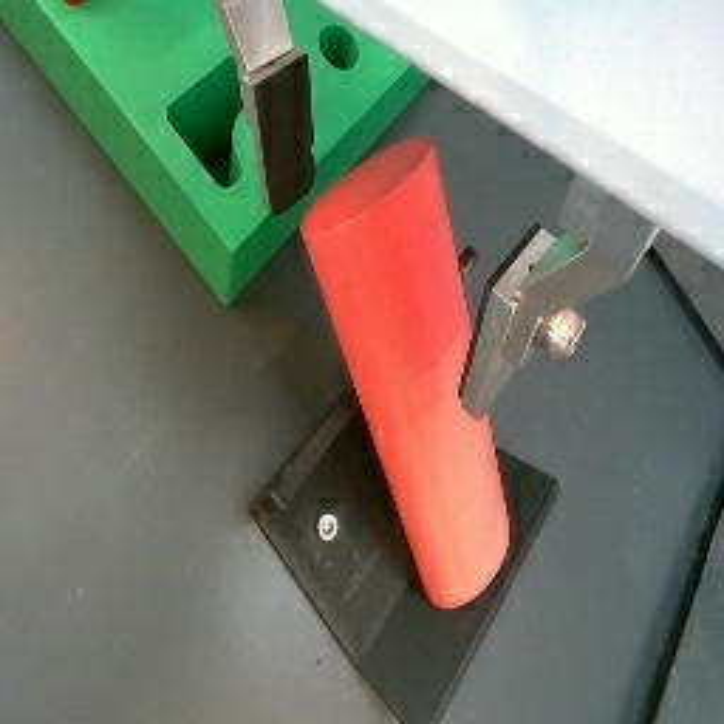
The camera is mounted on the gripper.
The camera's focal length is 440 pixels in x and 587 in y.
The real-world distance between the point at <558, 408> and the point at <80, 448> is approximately 10.8 inches.
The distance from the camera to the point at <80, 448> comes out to 7.8 inches.
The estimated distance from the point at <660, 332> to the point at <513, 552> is 8.6 inches.
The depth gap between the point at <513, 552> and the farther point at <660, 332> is 4.8 inches.
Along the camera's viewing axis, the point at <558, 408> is 11.4 inches out.
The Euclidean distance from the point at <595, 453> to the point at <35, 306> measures 12.9 inches.
